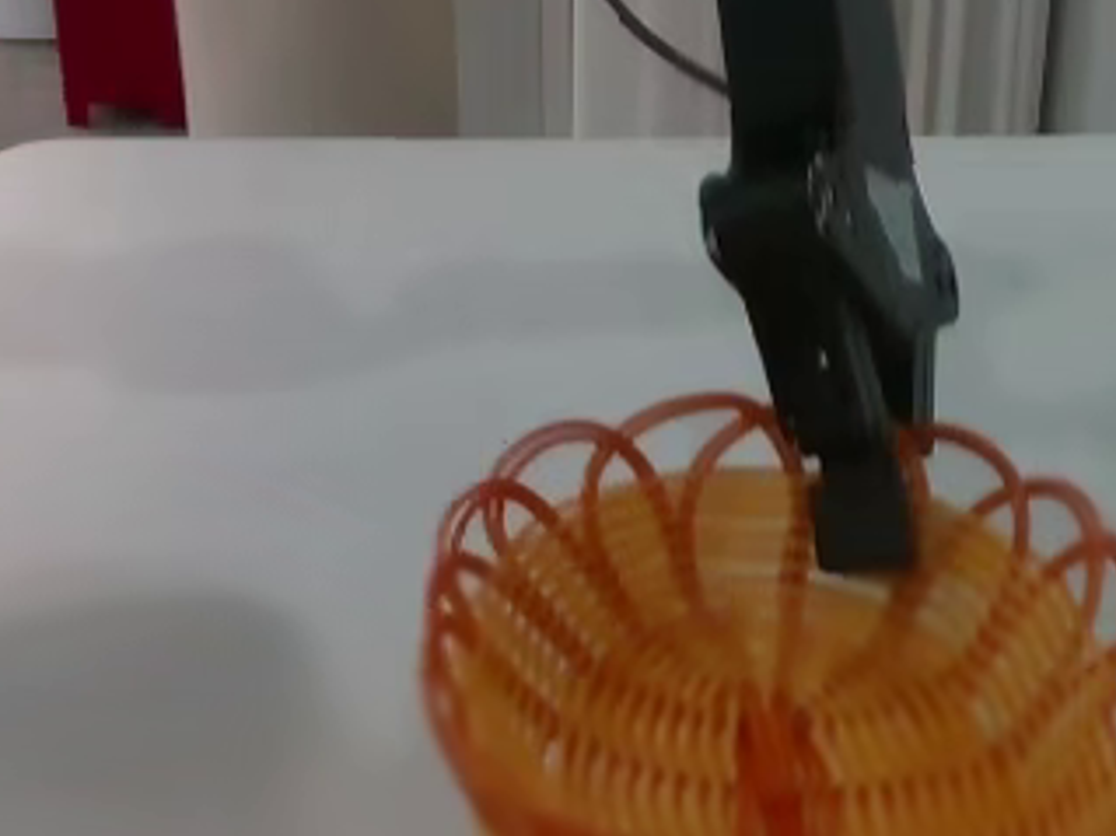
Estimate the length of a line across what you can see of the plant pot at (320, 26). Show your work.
True size ≈ 29.0 cm
Edges: (176, 3), (453, 3)
Apparent size = 453 - 176 = 277 px
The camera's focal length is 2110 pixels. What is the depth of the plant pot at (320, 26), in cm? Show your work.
Depth = focal length * true size / apparent size = 2110 * 29.0 / 277 = 220.9 cm
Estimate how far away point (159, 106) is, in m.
2.785
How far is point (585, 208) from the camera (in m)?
0.761
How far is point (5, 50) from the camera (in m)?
3.191
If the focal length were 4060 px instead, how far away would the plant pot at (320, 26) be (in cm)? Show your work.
Depth = focal length * true size / apparent size = 4060 * 29.0 / 277 = 425.1 cm
